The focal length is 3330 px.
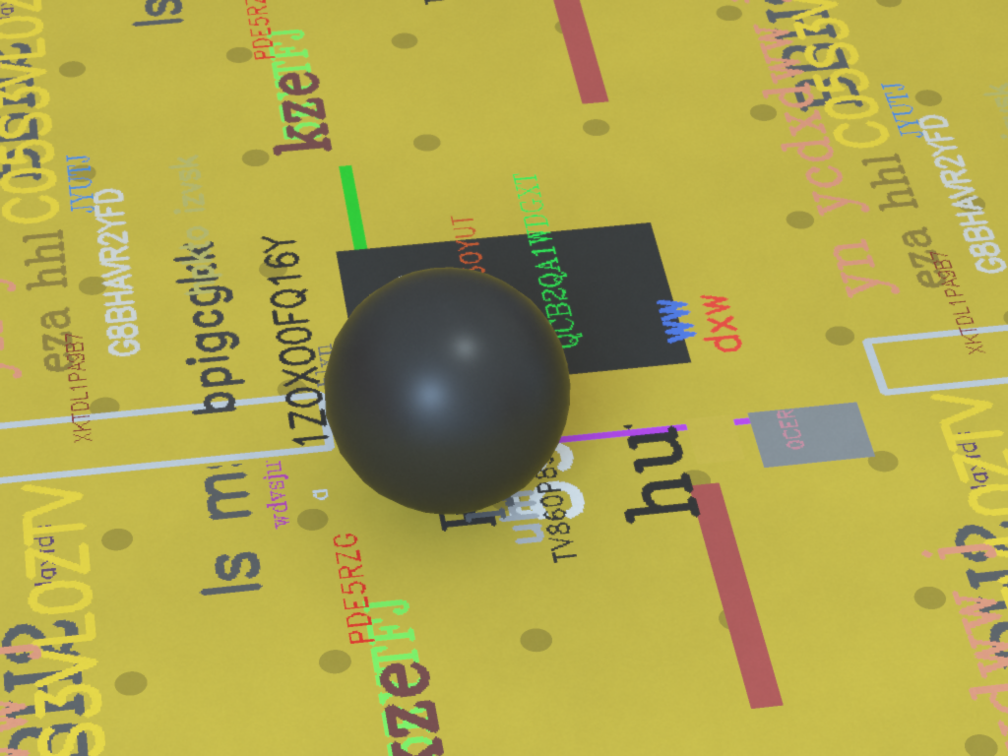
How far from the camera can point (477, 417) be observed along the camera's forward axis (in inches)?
21.96

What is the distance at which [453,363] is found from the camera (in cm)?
55.7

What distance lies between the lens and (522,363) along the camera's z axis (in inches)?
22.11

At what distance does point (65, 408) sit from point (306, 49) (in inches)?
4.56

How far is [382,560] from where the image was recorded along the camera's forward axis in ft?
1.894

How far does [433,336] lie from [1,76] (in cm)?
16.0

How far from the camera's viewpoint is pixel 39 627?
1.853 ft

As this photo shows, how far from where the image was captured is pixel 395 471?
22.20 inches

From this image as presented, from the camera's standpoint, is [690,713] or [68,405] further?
[68,405]

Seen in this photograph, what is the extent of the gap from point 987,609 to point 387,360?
111 millimetres

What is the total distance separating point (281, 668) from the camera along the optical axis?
0.558 m

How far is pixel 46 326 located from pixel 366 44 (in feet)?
0.345

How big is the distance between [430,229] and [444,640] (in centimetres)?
10.9

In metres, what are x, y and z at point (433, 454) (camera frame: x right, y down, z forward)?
(-0.012, 0.013, 0.560)

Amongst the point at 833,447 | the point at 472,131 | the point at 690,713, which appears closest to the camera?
the point at 690,713

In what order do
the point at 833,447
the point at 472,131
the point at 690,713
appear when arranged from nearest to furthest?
the point at 690,713
the point at 833,447
the point at 472,131

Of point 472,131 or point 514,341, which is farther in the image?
point 472,131

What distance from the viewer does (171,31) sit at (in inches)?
27.19

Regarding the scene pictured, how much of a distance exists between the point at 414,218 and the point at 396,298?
3.23 inches

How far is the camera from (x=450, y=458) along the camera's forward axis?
560mm

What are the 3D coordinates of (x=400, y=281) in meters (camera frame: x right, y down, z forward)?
(-0.018, -0.017, 0.572)

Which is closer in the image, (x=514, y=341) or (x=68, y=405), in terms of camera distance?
(x=514, y=341)

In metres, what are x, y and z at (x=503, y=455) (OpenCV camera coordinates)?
(0.000, 0.013, 0.562)
